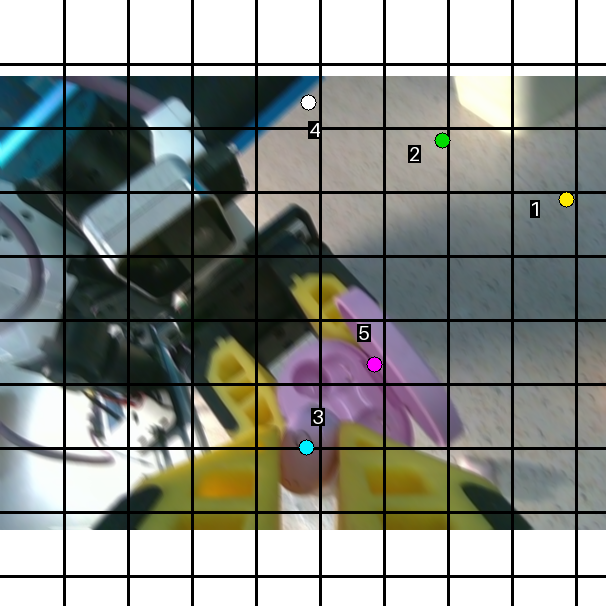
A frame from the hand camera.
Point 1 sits 13.0 inches from the camera.
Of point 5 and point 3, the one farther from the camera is point 5.
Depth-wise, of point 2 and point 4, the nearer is point 2.
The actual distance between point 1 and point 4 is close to 16.2 inches.
